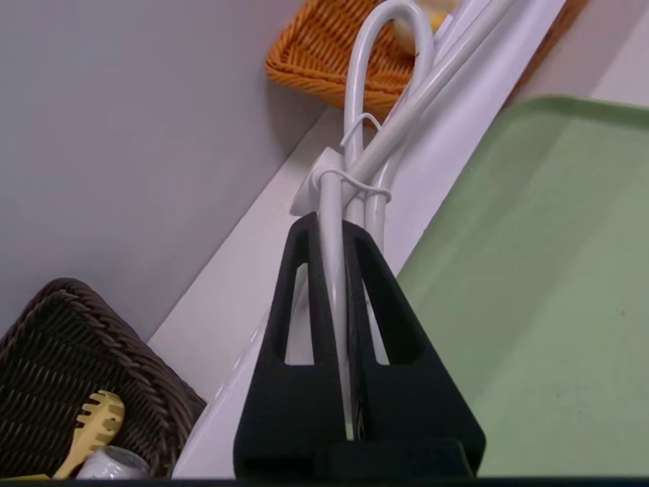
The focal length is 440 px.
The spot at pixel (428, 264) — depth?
About 29 cm
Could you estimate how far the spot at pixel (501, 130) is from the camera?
About 32 cm
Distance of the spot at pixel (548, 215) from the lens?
About 27 cm
